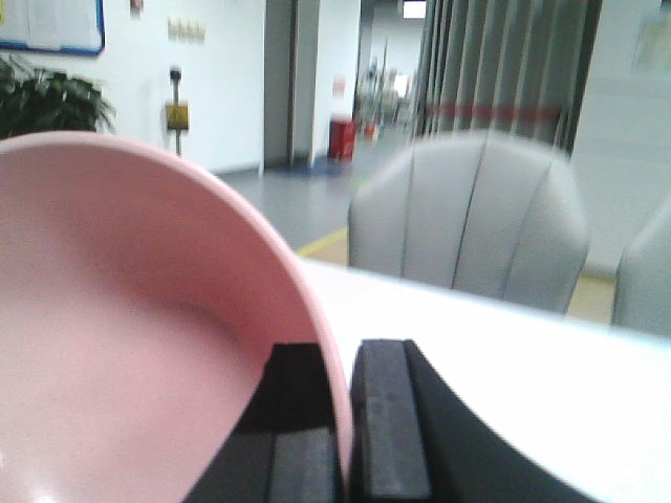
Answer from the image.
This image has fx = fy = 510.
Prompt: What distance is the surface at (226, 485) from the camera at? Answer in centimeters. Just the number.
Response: 7.0

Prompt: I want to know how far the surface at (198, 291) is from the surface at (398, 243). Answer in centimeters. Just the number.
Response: 100.5

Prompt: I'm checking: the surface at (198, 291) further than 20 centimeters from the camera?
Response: No

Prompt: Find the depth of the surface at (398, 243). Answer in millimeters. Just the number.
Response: 1144

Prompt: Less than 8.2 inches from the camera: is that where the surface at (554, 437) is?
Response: No

